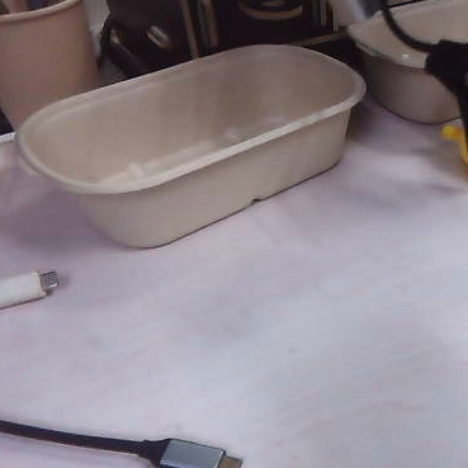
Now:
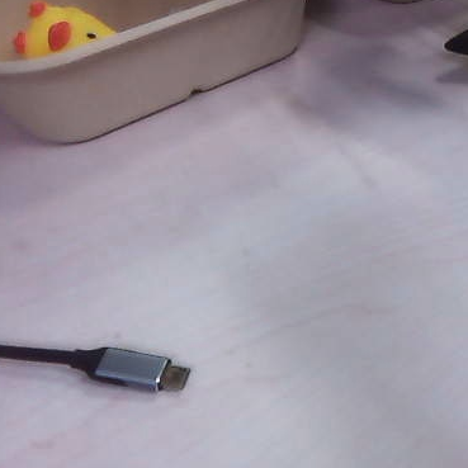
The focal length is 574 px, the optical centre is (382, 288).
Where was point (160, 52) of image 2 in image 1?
[223, 174]
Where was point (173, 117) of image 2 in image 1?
[229, 226]
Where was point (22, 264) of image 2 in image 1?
[95, 359]
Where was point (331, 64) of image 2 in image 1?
[368, 179]
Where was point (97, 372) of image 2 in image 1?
[161, 461]
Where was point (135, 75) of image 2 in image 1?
[200, 193]
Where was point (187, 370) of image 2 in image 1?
[239, 461]
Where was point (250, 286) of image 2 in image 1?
[296, 382]
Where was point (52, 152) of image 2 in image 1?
[123, 257]
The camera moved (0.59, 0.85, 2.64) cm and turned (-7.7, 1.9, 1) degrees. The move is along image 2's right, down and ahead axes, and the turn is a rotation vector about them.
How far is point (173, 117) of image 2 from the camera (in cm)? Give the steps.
Same point in image 1: (229, 226)
Lens distortion: small
With the camera's turn undone = (229, 226) rotated by (7.7, -1.9, -1) degrees = (203, 148)
Shift in y = 148 - 117 = 31 px
Pixels from centre = 148 - 288 = -140 px
Depth = (focal length * move down - pixels from centre * move ahead) / shift = (574 * 0.85 - (-140) * 2.64) / 31 = (487.9 - (-369.6)) / 31 = 857.5 / 31 = 27.7 cm
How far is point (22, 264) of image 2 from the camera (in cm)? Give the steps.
Same point in image 1: (95, 359)
Lens distortion: small
With the camera's turn undone = (95, 359) rotated by (7.7, -1.9, -1) degrees = (74, 287)
Shift in x = 74 - 22 = 52 px
Pixels from centre = 74 - 382 = -308 px
Depth = (focal length * move right - pixels from centre * move ahead) / shift = (574 * 0.59 - (-308) * 2.64) / 52 = (338.66 - (-813.12)) / 52 = 1151.78 / 52 = 22.1 cm
